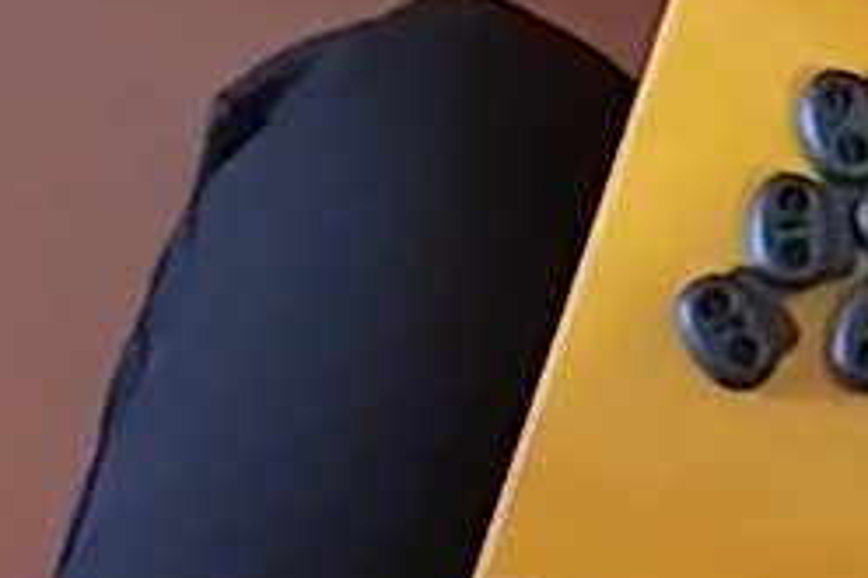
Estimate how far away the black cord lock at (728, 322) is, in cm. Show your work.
Opposite edges: (687, 285), (778, 367)
Real size ≈ 2.3 cm
Size in pixels = √((778 - 687)² + (367 - 285)²) = 122 px
Focal length ≈ 2130 px
Distance from the camera = focal length × real size / size in pixels = 2130 × 2.3 / 122 = 40.2 cm
